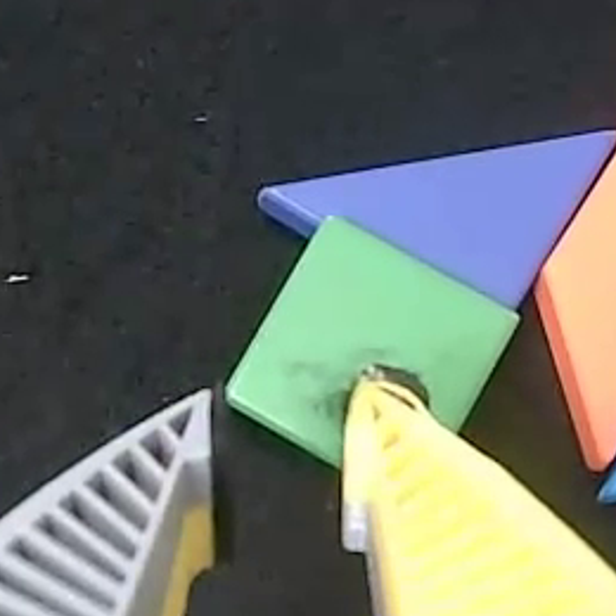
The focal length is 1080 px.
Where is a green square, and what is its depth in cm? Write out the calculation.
Location: (377, 358)
Edge pixels: (315, 455), (424, 263)
Size in the image = sqrt((424 - 315)^2 + (455 - 263)^2) = 221 px
True size ≈ 3.4 cm
Distance from the camera = focal length * true size / size in the image = 1080 * 3.4 / 221 = 16.6 cm
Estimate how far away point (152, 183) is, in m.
0.188
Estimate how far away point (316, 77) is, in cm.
19.9
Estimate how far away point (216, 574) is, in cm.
16.2
